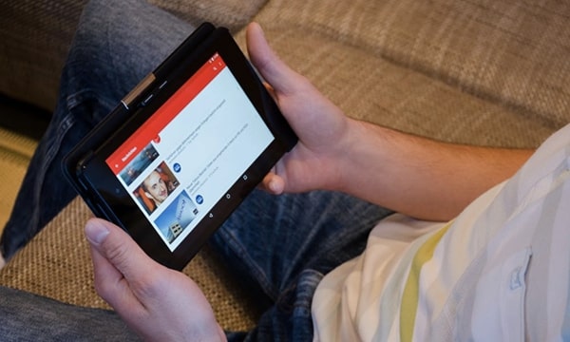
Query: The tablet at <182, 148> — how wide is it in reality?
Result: 19.2 cm.
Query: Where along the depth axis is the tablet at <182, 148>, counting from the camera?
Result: 110.2 cm.
